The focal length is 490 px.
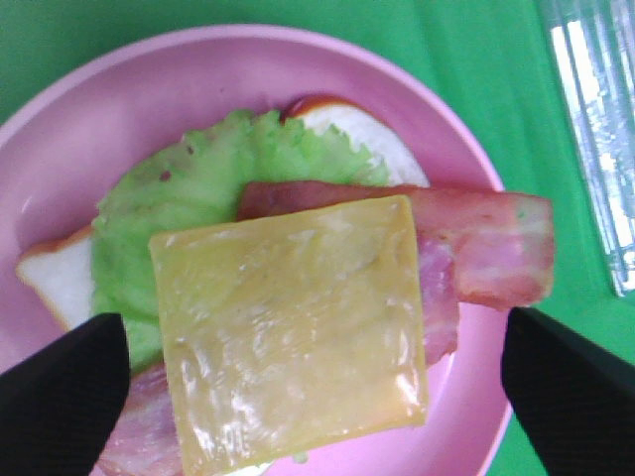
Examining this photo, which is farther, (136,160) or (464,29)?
(464,29)

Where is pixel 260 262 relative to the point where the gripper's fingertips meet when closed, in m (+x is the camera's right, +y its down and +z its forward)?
(-0.018, -0.017, 0.039)

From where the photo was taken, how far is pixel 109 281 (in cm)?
15.1

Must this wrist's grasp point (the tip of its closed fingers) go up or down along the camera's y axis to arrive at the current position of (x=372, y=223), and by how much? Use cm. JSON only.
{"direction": "up", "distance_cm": 2.9}

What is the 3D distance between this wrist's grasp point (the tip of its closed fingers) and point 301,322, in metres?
0.044

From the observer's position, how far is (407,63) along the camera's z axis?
0.684 ft

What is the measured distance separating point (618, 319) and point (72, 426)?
0.267 meters

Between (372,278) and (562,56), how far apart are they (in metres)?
0.153

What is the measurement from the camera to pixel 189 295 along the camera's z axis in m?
0.152

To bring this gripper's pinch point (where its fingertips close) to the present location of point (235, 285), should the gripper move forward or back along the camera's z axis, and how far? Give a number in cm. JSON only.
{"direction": "forward", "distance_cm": 3.7}

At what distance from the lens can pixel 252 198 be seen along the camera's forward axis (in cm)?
15.9

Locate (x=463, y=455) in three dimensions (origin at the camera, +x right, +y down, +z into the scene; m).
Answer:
(0.061, 0.099, 0.203)

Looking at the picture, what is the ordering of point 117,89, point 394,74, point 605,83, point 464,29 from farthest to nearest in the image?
point 605,83 → point 464,29 → point 394,74 → point 117,89

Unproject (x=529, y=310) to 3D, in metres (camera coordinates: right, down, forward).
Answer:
(0.050, 0.022, 0.115)

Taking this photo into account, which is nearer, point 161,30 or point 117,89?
point 117,89

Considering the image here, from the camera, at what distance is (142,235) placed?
151 mm

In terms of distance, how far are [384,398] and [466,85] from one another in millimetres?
138

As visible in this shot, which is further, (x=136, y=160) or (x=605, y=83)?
(x=605, y=83)

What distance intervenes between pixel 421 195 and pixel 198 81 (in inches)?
3.44

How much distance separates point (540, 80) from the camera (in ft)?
0.762

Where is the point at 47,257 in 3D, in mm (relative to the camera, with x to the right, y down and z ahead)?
(-82, 12, 150)

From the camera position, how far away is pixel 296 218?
16.2 cm

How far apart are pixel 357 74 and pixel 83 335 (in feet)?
0.395

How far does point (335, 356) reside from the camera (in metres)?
0.165

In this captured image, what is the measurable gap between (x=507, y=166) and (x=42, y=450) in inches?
8.24

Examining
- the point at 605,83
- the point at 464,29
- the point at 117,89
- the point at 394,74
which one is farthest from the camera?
the point at 605,83

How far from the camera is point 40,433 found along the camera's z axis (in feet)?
0.276
